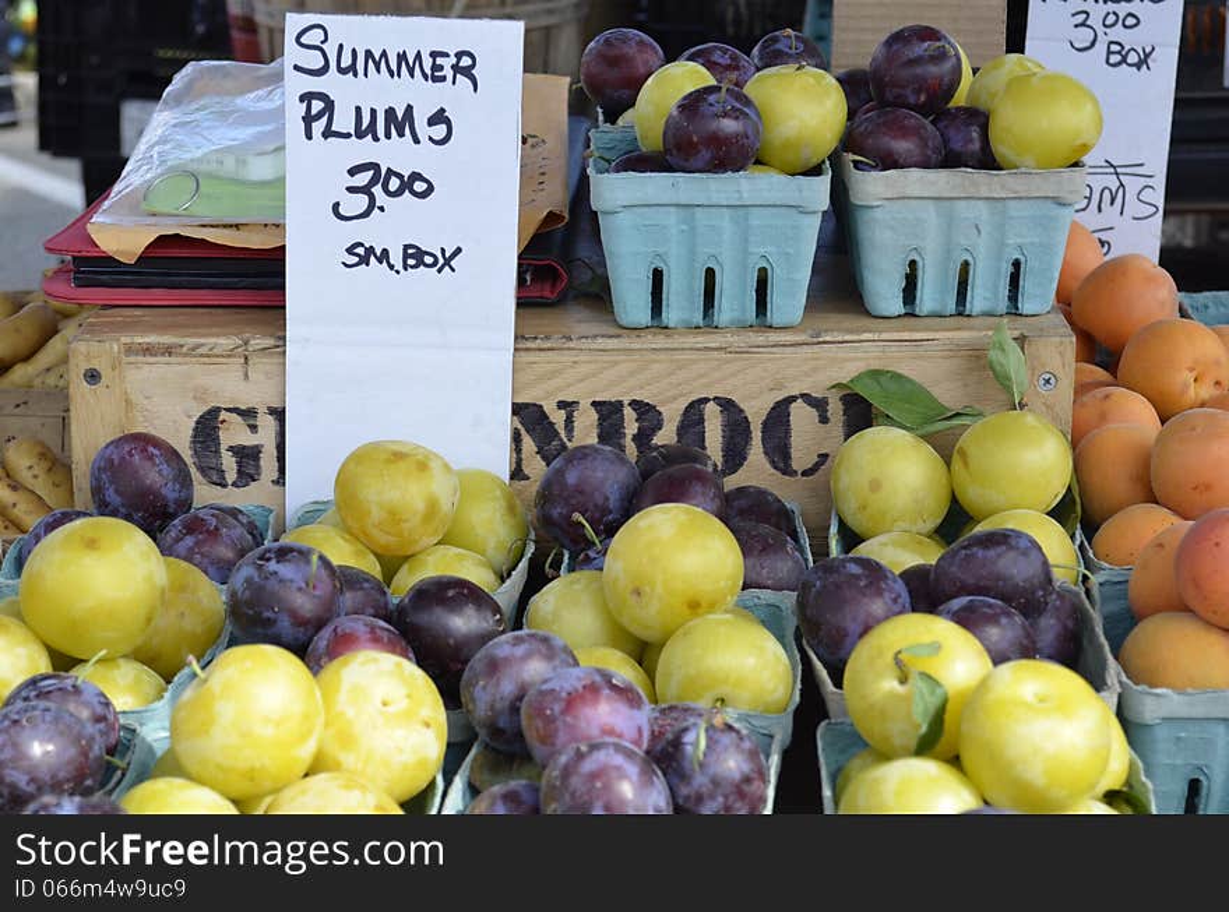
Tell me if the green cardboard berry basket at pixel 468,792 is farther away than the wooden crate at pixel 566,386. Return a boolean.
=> False
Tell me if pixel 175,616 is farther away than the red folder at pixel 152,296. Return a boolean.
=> False
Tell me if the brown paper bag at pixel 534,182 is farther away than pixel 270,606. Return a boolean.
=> True
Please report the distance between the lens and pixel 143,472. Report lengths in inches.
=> 39.0 inches.
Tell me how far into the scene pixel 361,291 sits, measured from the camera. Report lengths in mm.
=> 1041 millimeters.
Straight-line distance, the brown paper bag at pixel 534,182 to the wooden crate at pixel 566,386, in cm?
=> 13.1 centimeters.
